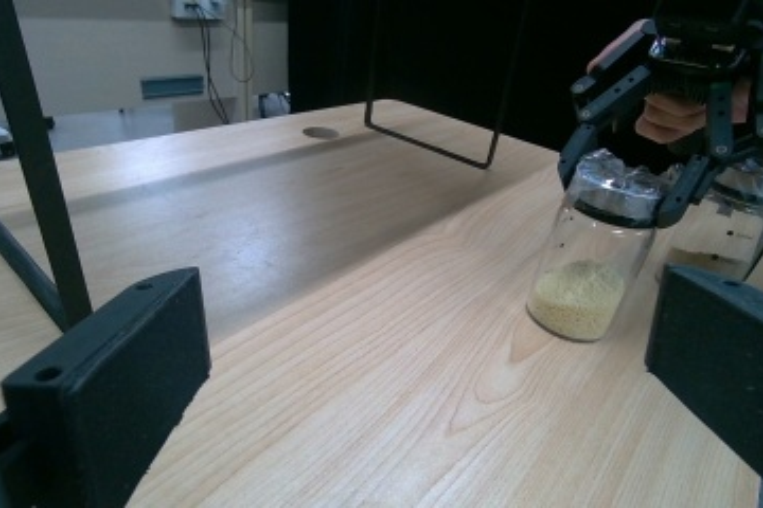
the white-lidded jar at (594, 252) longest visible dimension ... 5.2 inches
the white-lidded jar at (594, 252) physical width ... 2.5 inches
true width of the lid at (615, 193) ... 2.2 inches
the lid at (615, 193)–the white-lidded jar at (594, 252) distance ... 1.8 inches
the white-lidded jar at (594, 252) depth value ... 12.6 inches
